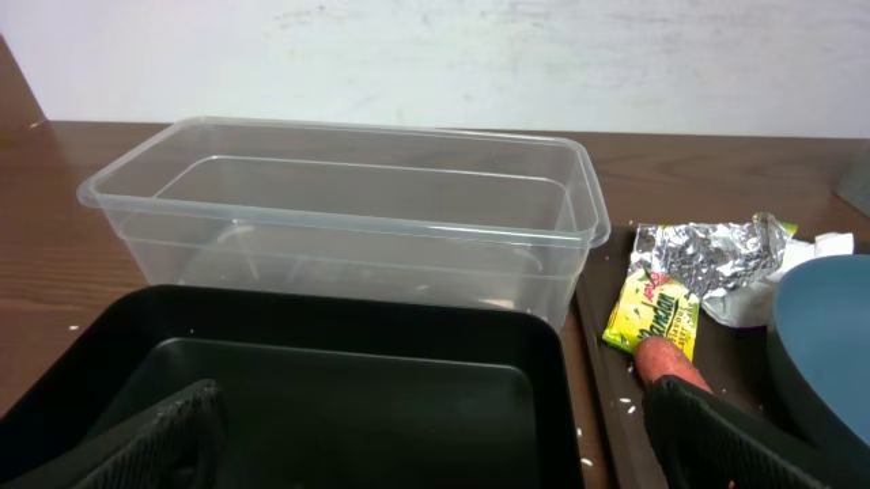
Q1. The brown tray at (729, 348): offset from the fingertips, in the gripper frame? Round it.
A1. Right 20 centimeters / down 12 centimeters / forward 16 centimeters

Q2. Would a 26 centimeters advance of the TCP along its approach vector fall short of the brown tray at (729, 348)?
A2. No

